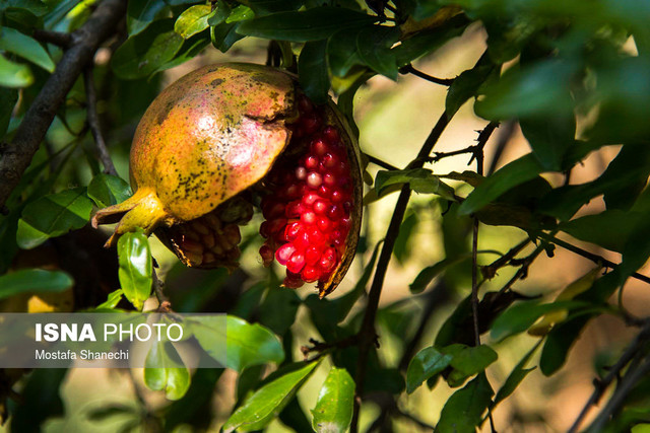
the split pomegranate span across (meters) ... 0.100
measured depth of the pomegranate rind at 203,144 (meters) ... 0.448
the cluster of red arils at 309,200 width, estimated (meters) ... 0.038
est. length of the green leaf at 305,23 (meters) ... 0.059
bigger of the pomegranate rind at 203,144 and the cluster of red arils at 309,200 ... pomegranate rind
